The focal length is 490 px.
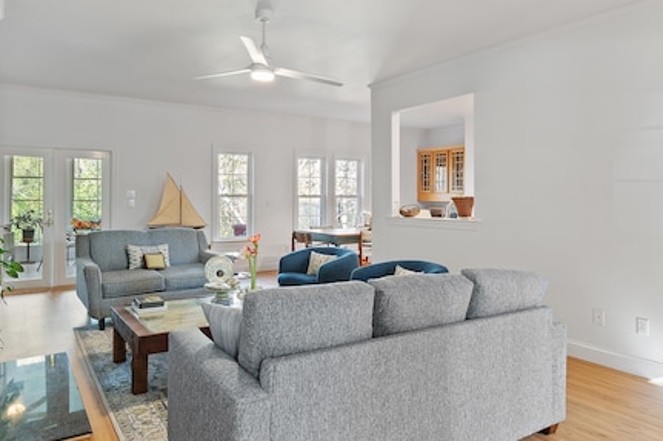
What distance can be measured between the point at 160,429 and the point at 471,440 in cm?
156

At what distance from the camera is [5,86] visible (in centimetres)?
587

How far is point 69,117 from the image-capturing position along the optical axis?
20.8 feet

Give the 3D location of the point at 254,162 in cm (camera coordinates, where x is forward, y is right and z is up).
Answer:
(793, -127, 96)

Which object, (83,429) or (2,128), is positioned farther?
(2,128)

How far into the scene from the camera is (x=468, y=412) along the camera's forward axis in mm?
2198

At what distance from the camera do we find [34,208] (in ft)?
20.5

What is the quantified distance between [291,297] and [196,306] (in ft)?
7.55

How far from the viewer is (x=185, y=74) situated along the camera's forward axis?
549cm

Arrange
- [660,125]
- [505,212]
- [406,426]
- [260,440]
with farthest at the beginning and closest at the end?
[505,212] → [660,125] → [406,426] → [260,440]

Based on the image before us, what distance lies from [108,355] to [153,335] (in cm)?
99

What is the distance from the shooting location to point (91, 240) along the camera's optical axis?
495cm

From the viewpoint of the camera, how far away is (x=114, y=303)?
4.43 m

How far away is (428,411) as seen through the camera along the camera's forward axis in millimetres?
2047

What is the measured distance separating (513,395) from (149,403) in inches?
79.8

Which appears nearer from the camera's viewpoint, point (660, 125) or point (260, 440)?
point (260, 440)

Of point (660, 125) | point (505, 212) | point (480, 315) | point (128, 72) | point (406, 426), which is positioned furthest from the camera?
point (128, 72)

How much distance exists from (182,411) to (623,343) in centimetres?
329

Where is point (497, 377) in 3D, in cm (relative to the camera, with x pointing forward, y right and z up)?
(231, 76, -72)

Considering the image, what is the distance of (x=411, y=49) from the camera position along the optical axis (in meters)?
4.65

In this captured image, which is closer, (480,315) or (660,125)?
(480,315)

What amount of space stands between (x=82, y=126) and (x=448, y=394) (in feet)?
20.2

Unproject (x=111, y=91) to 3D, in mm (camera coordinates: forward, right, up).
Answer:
(6286, -2912, 1708)
